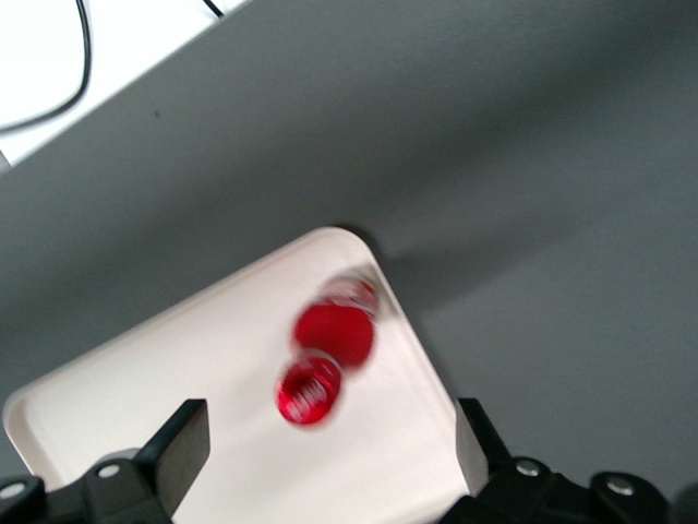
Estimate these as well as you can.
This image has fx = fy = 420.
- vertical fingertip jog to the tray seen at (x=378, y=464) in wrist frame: Down 14.7 cm
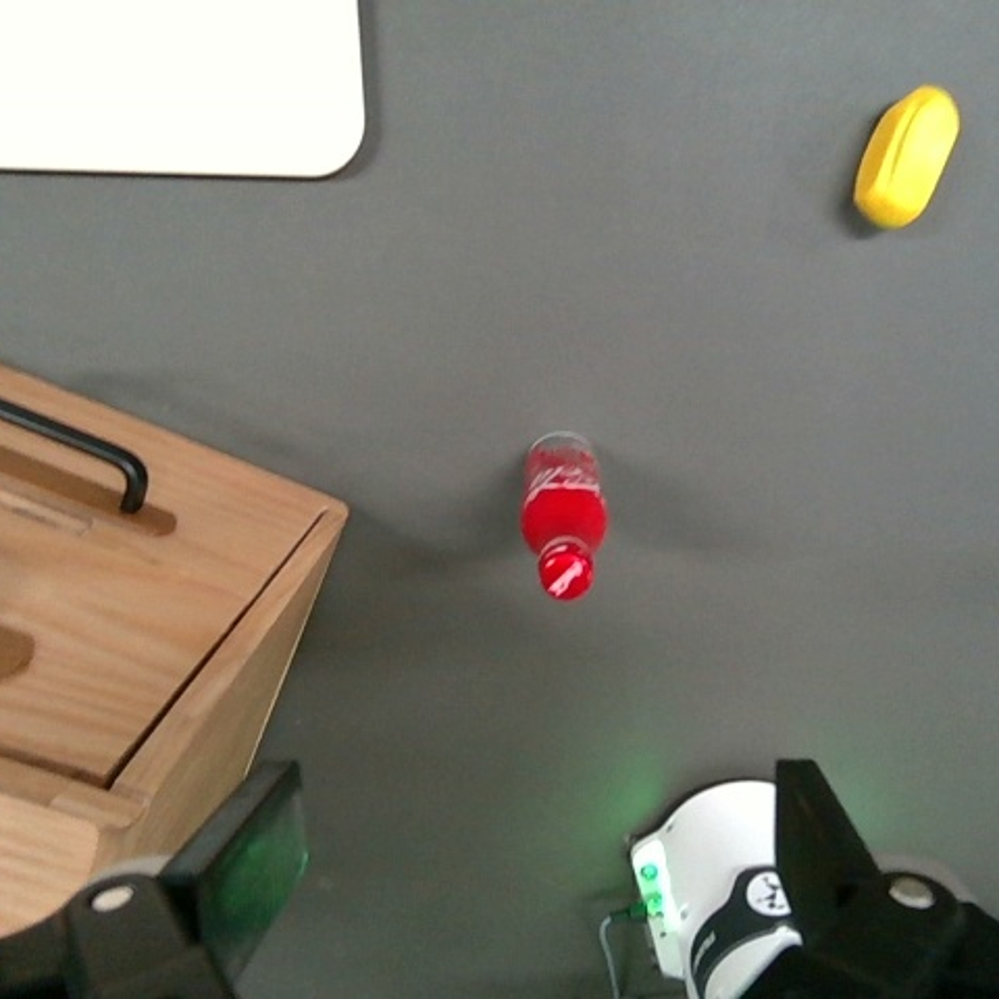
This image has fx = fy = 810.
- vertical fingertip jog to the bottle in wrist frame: Up 0.5 cm
